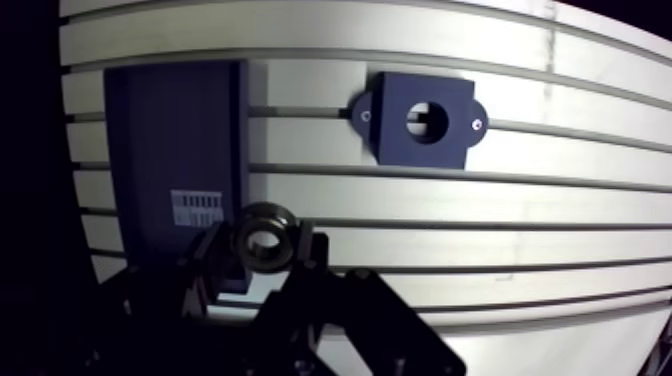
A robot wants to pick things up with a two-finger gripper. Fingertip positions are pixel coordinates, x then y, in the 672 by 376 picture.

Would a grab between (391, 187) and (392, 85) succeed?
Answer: No

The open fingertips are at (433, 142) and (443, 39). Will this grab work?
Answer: No

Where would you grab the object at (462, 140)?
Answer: [[394, 168], [412, 64]]

